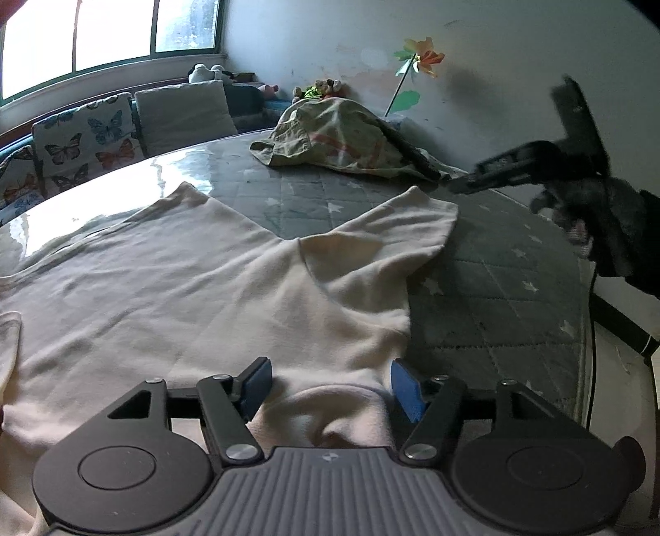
Depth-wise, of the grey quilted star-patterned mattress at 495,297 and the point at 154,64, the nearer is the grey quilted star-patterned mattress at 495,297.
The paper pinwheel at 419,59 sits deeper in the scene than the cream knit garment at 198,288, by ninety-eight centimetres.
The distance of the cream knit garment at 198,288 from the point at 269,470 is about nineteen centimetres.
